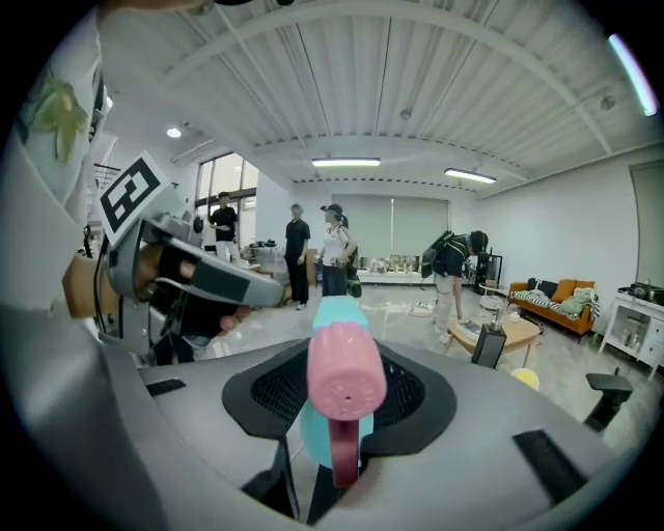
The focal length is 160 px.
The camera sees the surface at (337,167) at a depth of 3.10 metres.
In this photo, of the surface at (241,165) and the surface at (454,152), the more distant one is the surface at (241,165).
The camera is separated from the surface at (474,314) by 2.05 metres.
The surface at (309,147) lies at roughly 2.15 metres from the camera.
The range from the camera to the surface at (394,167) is 2.98 metres.
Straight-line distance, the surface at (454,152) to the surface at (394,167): 1.33 metres.
